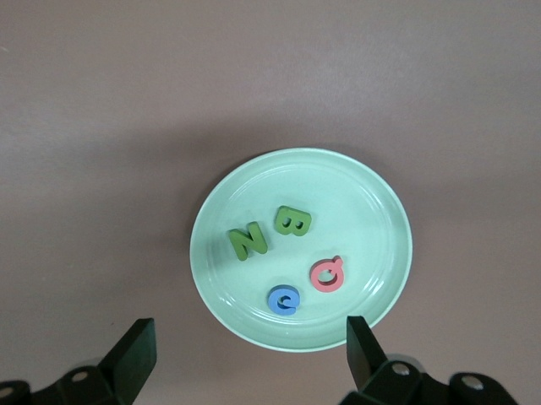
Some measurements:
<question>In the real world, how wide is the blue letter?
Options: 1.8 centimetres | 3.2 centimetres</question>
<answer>3.2 centimetres</answer>
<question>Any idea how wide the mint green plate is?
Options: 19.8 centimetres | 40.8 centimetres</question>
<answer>19.8 centimetres</answer>
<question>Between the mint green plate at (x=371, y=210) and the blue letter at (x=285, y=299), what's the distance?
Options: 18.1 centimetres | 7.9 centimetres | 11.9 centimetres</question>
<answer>11.9 centimetres</answer>
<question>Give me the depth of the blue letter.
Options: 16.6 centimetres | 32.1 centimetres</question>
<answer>32.1 centimetres</answer>
